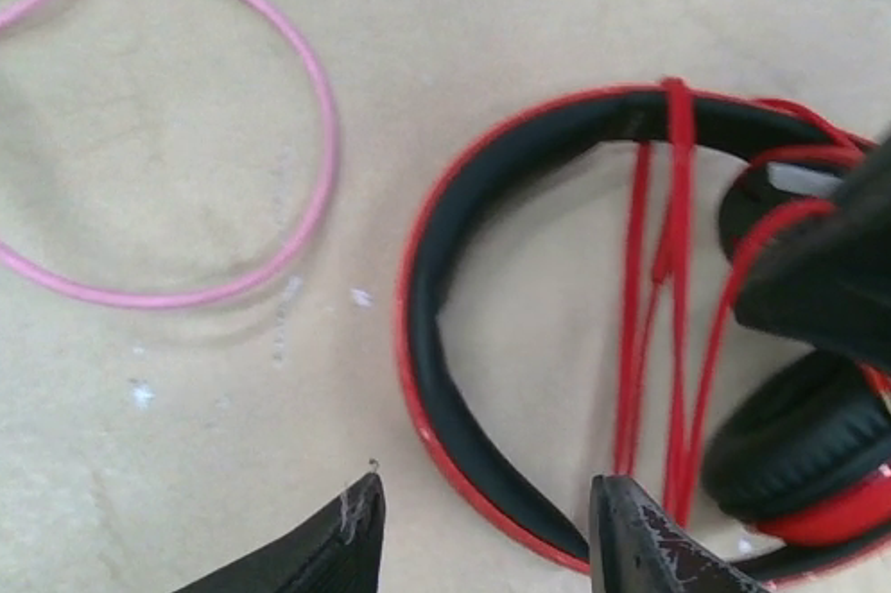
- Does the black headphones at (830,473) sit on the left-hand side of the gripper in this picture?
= nope
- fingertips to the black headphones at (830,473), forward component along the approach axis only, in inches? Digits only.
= 1.5
